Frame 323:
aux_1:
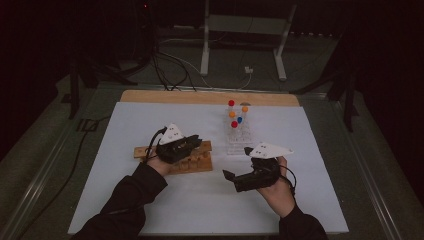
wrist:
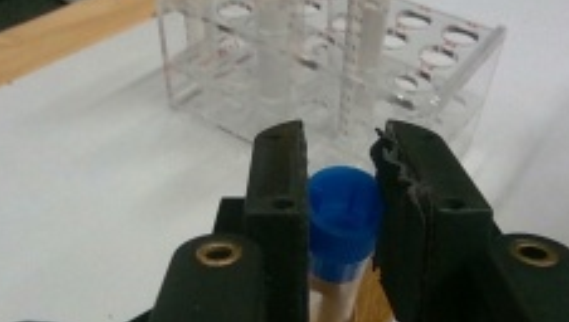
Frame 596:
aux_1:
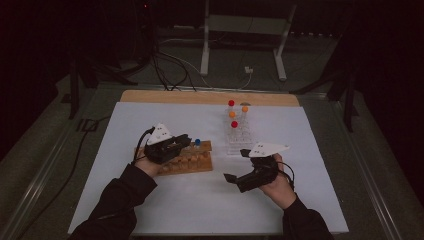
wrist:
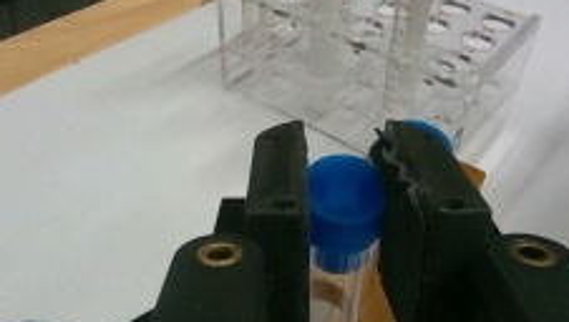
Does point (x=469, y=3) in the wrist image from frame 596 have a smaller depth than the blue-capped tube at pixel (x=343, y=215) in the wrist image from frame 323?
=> no
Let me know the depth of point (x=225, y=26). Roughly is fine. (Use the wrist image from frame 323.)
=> approx. 25 centimeters
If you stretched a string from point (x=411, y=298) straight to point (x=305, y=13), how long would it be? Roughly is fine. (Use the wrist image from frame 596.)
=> approx. 22 centimeters
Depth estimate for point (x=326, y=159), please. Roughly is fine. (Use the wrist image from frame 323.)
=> approx. 27 centimeters
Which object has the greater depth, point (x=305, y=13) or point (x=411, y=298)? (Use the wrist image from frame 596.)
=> point (x=305, y=13)
